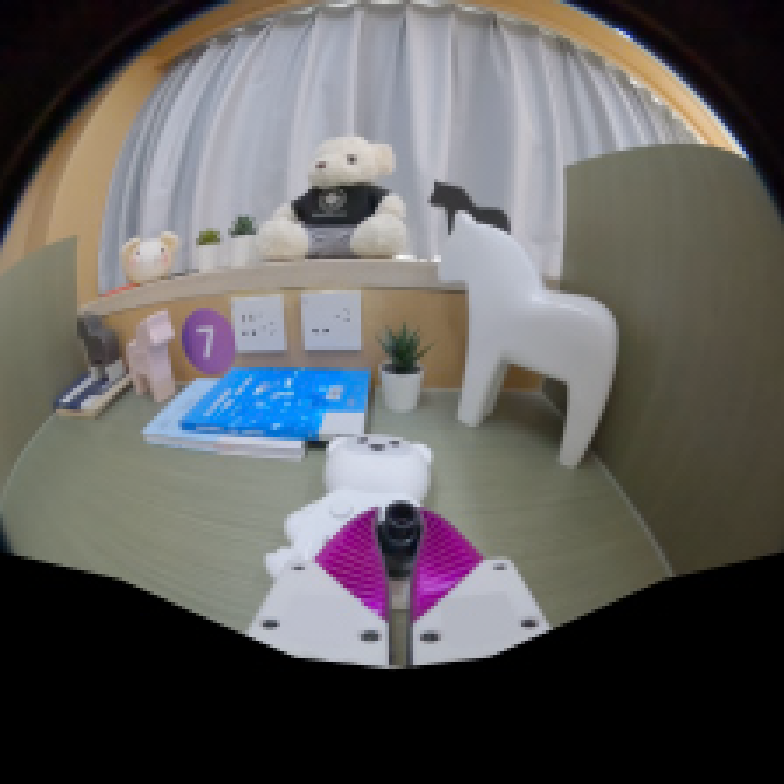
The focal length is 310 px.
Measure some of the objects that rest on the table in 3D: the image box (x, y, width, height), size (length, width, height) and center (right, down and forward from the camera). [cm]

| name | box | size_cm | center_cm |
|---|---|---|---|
| white bear figurine | [322, 434, 108, 66] | [8.4, 4.1, 6.4] | [-1.1, 7.6, 24.2] |

